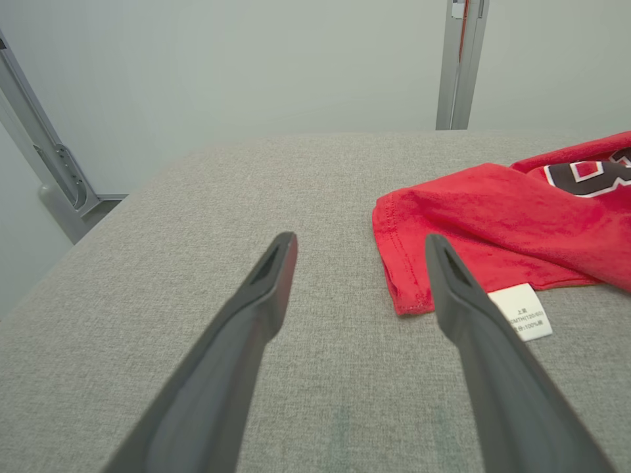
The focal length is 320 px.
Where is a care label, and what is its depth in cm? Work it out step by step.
Location: (516, 299)
Edges: (508, 288), (536, 337)
Span in pixels = √((536 − 508)² + (337 − 288)²) = 56 px
True span ≈ 3.1 cm
Depth = focal length × true span ÷ span in pixels = 320 × 3.1 ÷ 56 = 17.7 cm
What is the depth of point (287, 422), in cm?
15.7
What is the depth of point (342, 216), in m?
0.273
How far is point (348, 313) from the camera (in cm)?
19.9
